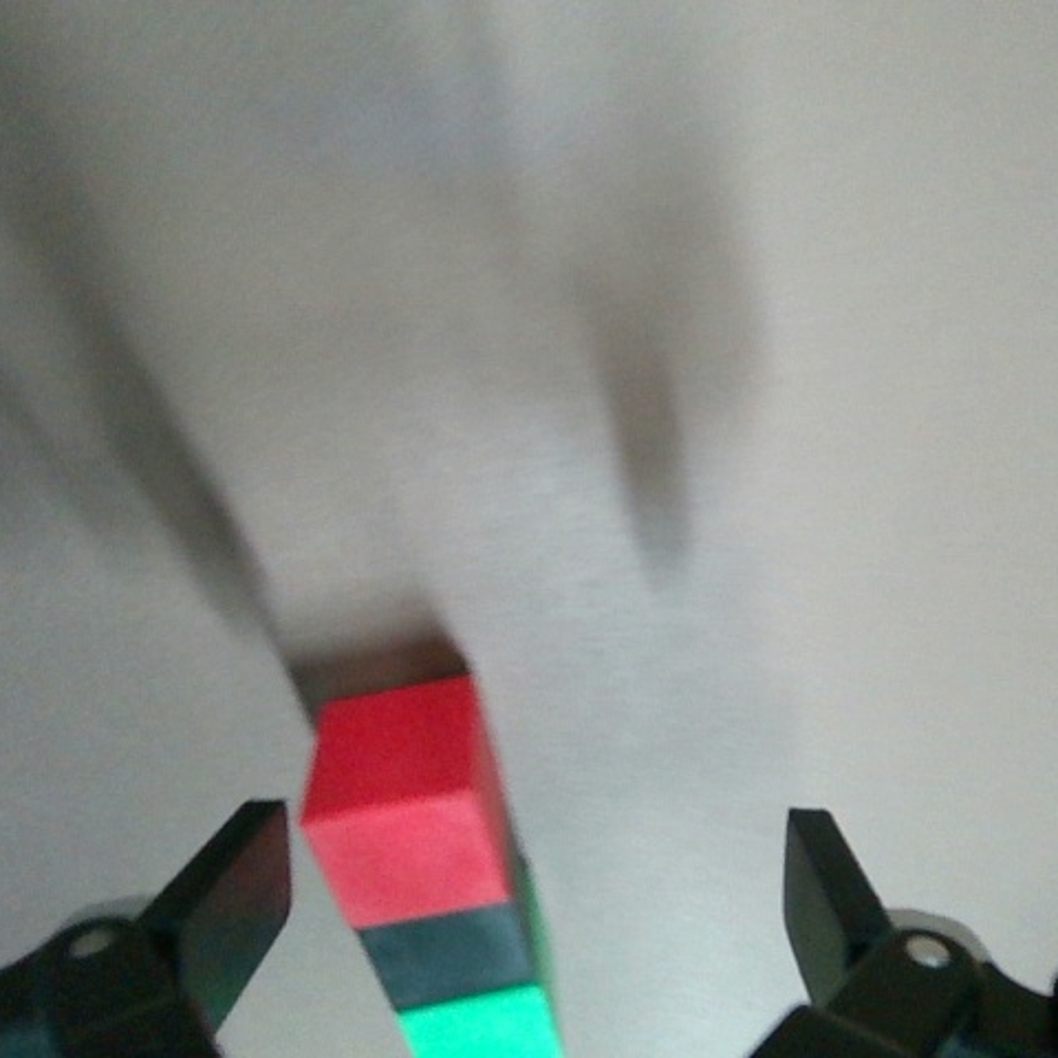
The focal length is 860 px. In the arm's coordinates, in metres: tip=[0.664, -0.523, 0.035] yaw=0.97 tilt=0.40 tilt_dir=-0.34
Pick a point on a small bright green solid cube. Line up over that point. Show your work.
Small bright green solid cube: at (505, 1023)
Spot straight below the gripper: (530, 744)
Offset right in the picture ≈ -0.010 m
Offset up in the picture ≈ -0.041 m
Picture right, in the arm's axes = (cos(yaw), sin(yaw)) = (cos(0.97), sin(0.97)) = (0.565, 0.825)
Picture up, in the arm's axes = (-sin(yaw), cos(yaw)) = (-0.825, 0.565)
Move = offset right × picture right + offset up × picture up = -0.010 × (0.565, 0.825) + (-0.041) × (-0.825, 0.565) = (0.028, -0.031) m
Target = tip + move = (0.664, -0.523) + (0.028, -0.031) = (0.692, -0.554) m
Length of the move = √(0.028² + (-0.031)²) = 0.042 m
Already lined up (within 0.02 m)? 0.042 ≥ 0.02, so no
